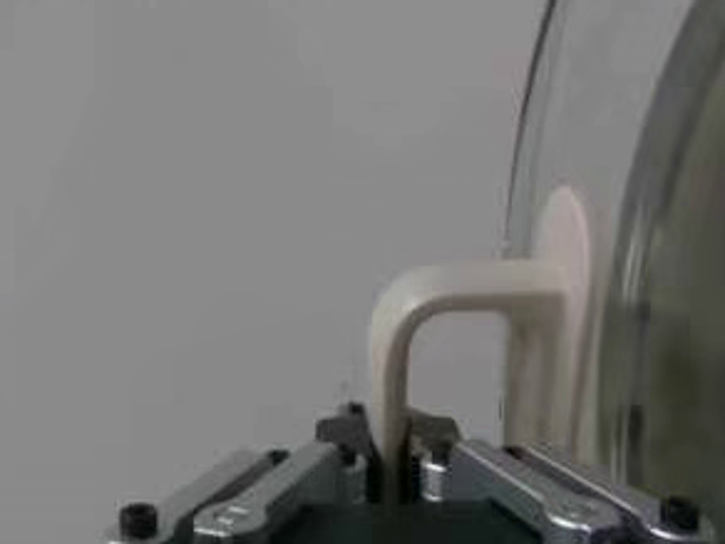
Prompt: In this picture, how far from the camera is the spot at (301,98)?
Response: 46.4 centimeters

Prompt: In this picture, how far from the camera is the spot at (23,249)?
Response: 47.5 centimeters

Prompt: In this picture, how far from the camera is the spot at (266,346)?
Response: 48.6 centimeters

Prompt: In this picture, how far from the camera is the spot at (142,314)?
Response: 48.2 centimeters

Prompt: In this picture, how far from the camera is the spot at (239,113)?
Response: 46.5 centimeters

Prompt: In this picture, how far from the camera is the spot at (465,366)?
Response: 49.1 centimeters

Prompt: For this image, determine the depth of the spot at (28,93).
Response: 46.2 centimeters

